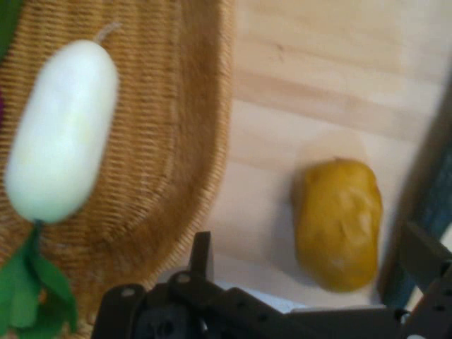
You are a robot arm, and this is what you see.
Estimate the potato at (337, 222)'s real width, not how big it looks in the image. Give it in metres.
That'd be about 0.055 metres.
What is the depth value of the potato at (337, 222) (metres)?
Somewhere near 0.274 metres.
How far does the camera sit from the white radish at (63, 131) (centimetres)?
27.4 centimetres.
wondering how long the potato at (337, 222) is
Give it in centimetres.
I make the potato at (337, 222) about 8.8 centimetres.
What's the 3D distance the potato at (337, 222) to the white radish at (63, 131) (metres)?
Close to 0.184 metres.
